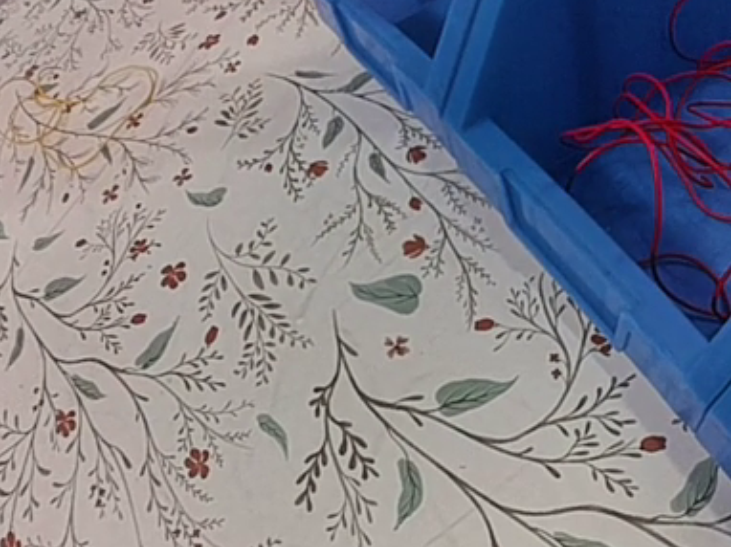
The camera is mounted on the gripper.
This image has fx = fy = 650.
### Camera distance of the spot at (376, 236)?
12.1 inches

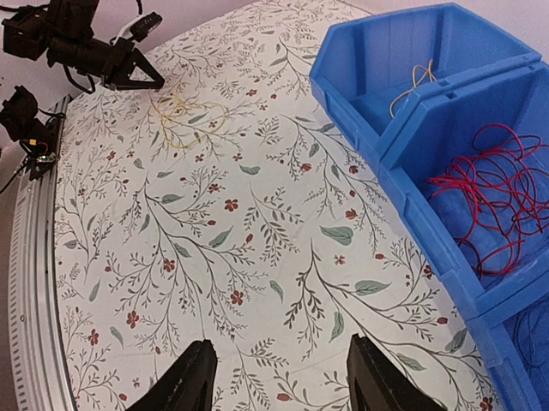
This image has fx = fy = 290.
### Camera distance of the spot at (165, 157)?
15.3 inches

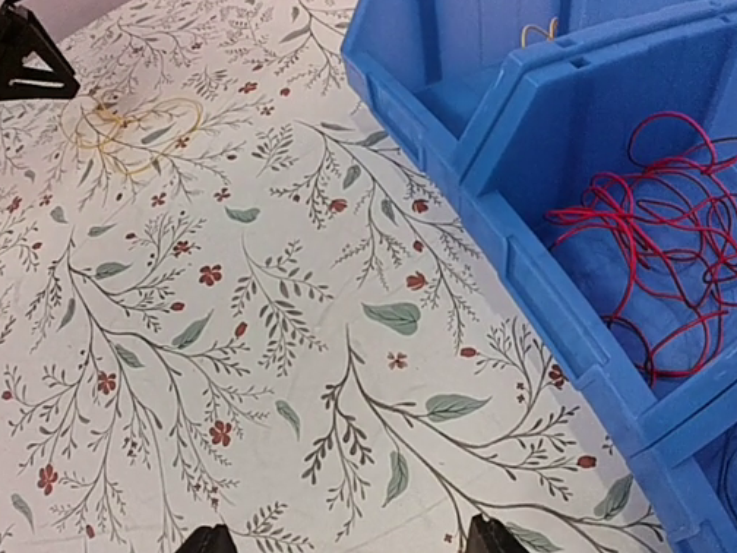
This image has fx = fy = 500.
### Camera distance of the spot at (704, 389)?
5.8 inches

